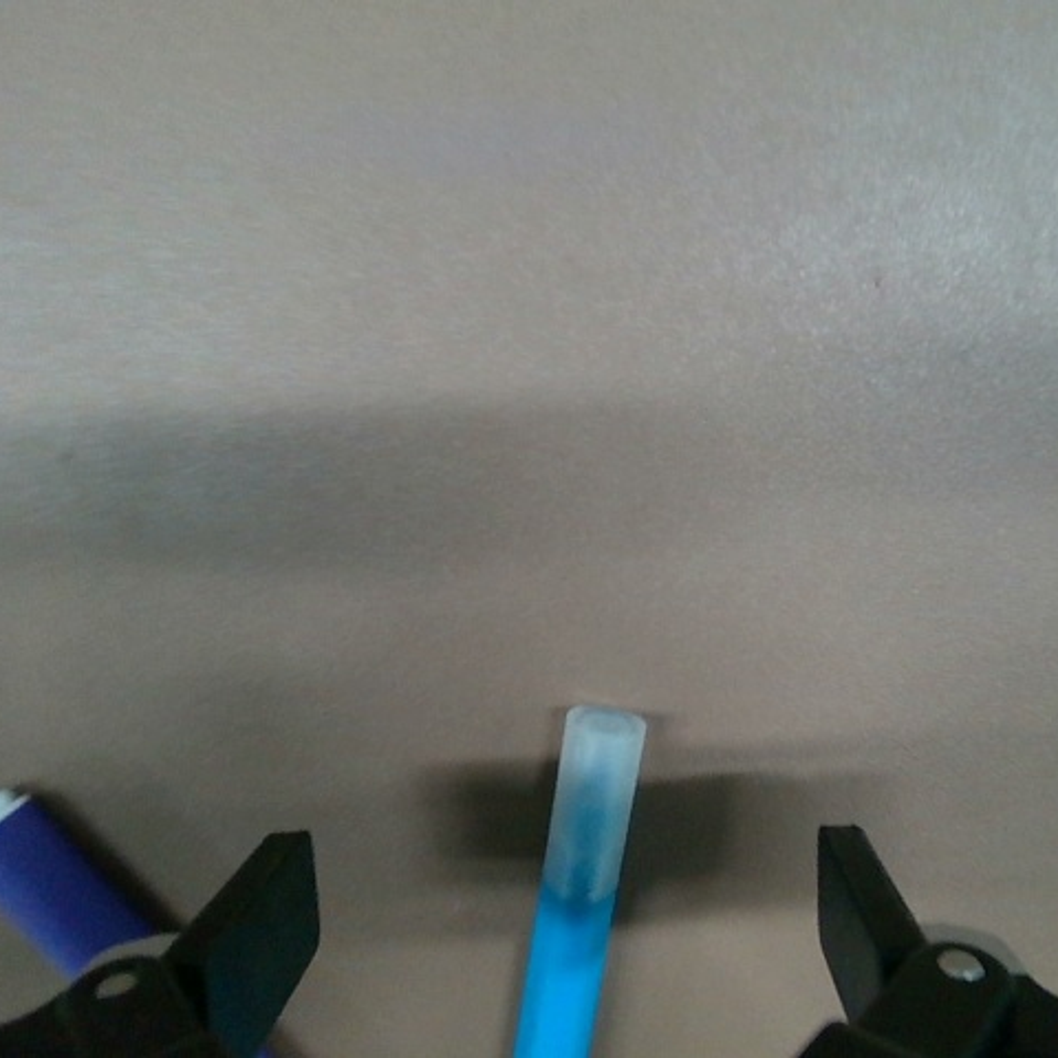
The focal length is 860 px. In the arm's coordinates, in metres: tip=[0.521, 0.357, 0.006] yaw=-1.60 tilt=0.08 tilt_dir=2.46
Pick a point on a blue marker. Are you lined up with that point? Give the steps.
Blue marker: pixel (602, 748)
Spot straight below the gripper: (569, 838)
Error right in the image ≈ 0.007 m
Error up in the image ≈ 0.017 m
Image right, in the arm's axes = (cos(yaw), sin(yaw)) = (cos(-1.60), sin(-1.60)) = (-0.029, -1.000)
Image up, in the arm's axes = (-sin(yaw), cos(yaw)) = (1.000, -0.029)
Move = error right × image right + error up × image up = 0.007 × (-0.029, -1.000) + 0.017 × (1.000, -0.029) = (0.017, -0.007) m
New position = tip + move = (0.521, 0.357) + (0.017, -0.007) = (0.538, 0.350) m
Distance to move = √(0.017² + (-0.007)²) = 0.018 m
Lined up (within 0.02 m)? 0.018 < 0.02, so yes
